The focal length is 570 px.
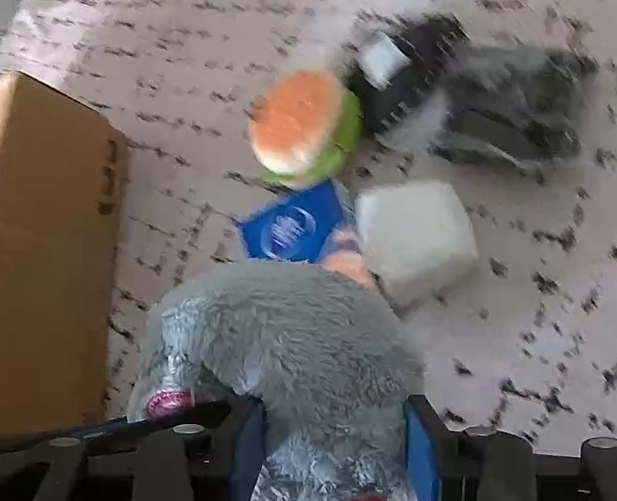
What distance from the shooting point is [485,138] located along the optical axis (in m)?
0.213

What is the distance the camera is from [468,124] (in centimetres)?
21.7

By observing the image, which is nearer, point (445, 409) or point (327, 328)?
point (327, 328)

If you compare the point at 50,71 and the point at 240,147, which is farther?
the point at 50,71

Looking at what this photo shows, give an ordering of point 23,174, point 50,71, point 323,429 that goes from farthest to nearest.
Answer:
point 50,71, point 23,174, point 323,429

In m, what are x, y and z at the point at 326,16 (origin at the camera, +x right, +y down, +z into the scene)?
(0.010, -0.134, 0.310)

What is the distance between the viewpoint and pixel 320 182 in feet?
0.844

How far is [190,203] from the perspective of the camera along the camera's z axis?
0.321 m

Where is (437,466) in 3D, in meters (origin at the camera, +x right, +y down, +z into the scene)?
(0.022, 0.037, 0.091)

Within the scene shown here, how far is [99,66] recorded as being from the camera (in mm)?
410

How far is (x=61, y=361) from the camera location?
0.285 m

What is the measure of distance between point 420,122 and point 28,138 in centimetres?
20.5

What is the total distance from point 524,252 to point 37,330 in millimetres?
240

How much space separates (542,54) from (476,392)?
0.475ft

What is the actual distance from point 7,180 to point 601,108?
0.291 metres

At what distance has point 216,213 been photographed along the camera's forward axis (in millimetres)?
308

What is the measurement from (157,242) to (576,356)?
23.2 cm

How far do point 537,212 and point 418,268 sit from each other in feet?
0.193

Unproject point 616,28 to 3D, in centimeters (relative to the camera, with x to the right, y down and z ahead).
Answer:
(14.6, -10.8, 23.1)

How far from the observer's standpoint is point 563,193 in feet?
0.739

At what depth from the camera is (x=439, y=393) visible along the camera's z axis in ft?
0.741

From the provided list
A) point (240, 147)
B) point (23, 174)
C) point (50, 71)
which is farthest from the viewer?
point (50, 71)

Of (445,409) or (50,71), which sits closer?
(445,409)
